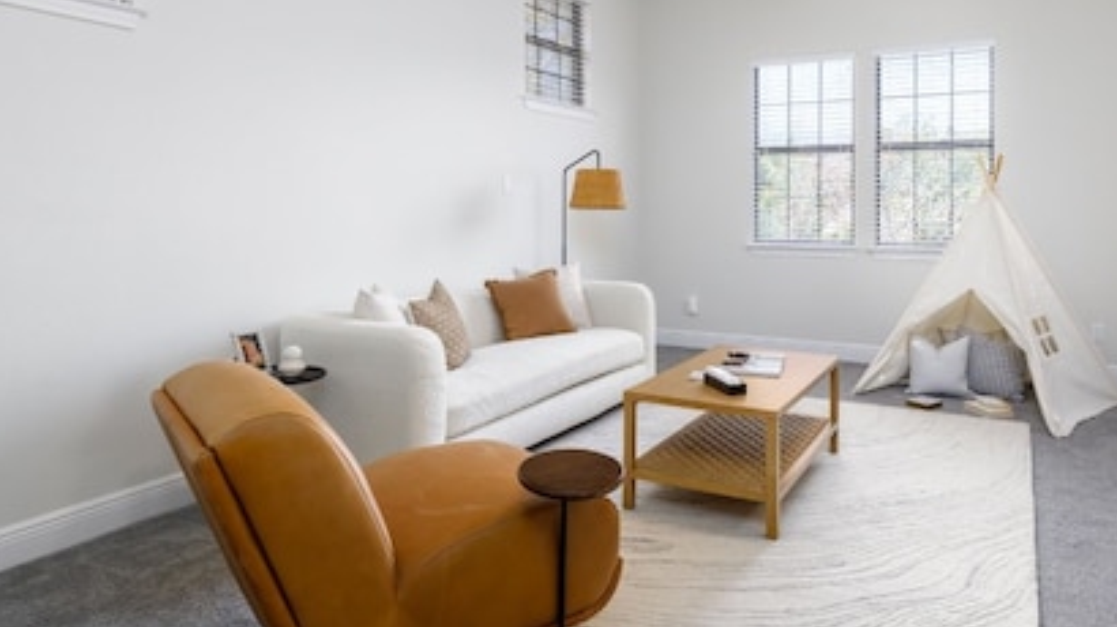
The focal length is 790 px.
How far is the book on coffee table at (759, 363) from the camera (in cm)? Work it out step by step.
Edge pixels: (725, 363), (784, 365)
True size ≈ 26.8 cm
Size in the image = sqrt((784 - 725)^2 + (365 - 363)^2) = 59 px
Distance from the camera = focal length * true size / size in the image = 790 * 26.8 / 59 = 358.8 cm
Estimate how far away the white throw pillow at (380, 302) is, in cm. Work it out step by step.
Edge pixels: (351, 309), (408, 318)
True size ≈ 25.1 cm
Size in the image = sqrt((408 - 351)^2 + (318 - 309)^2) = 58 px
Distance from the camera = focal length * true size / size in the image = 790 * 25.1 / 58 = 341.9 cm
